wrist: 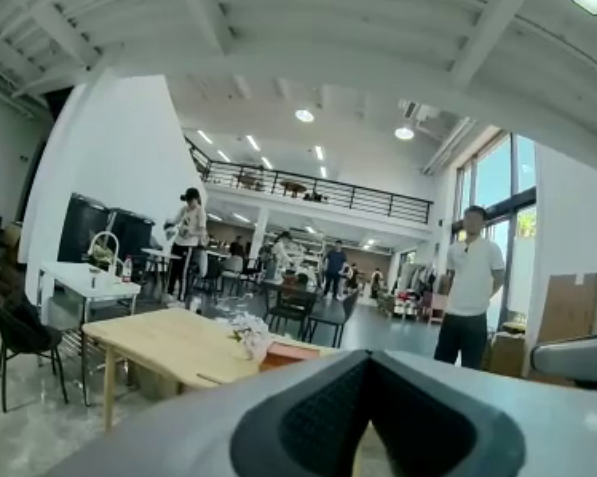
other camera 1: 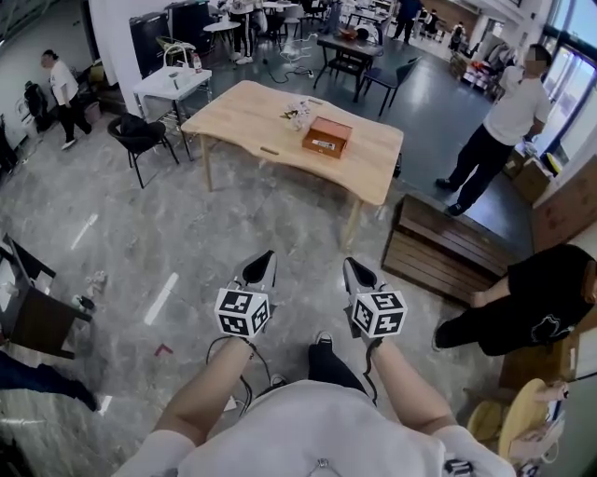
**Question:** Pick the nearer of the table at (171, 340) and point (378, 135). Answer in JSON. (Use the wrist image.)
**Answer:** {"estimate": "table at (171, 340)"}

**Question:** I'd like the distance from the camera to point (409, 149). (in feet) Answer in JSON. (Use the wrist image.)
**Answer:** {"estimate_ft": 20.1}

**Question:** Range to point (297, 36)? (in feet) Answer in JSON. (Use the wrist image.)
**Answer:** {"estimate_ft": 5.1}

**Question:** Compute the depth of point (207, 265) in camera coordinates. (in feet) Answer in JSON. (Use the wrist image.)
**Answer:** {"estimate_ft": 10.8}

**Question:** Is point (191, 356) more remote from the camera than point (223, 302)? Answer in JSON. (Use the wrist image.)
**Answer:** {"estimate": false}

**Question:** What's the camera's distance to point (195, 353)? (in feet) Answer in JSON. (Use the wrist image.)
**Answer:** {"estimate_ft": 3.4}

